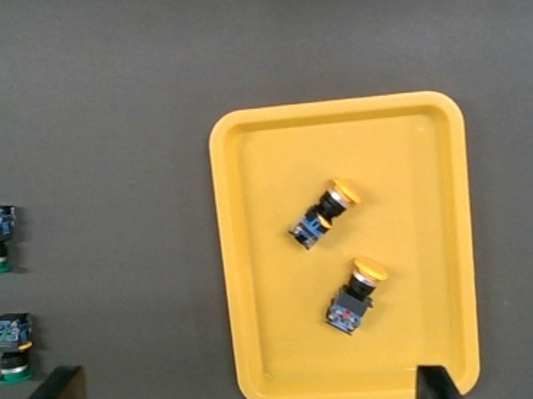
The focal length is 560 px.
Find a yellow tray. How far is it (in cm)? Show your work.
Position in the image: (397, 145)
Opposite edges: (225, 265), (470, 240)
Apparent size = sqrt((470 - 225)^2 + (265 - 240)^2) = 246 px
True size: about 26.3 cm
Distance = focal length * true size / apparent size = 560 * 26.3 / 246 = 59.9 cm
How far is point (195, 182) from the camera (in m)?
0.633
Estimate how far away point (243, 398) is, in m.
0.655
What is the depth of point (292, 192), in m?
0.623
